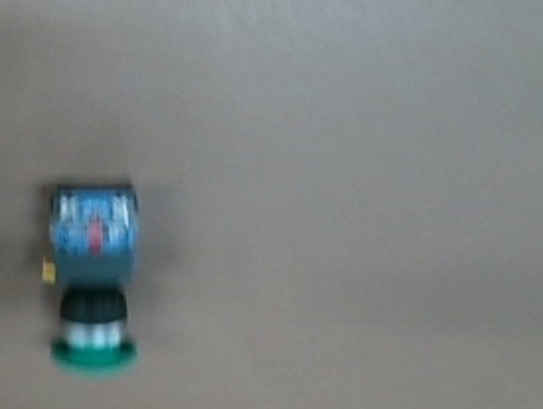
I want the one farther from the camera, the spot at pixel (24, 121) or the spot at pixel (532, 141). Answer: The spot at pixel (532, 141).
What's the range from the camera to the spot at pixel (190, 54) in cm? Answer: Approximately 31.7 cm.
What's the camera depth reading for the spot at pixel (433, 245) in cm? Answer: Approximately 36.1 cm.
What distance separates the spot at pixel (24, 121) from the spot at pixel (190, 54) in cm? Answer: Approximately 7.4 cm.
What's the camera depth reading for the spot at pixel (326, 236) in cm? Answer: Approximately 34.9 cm.
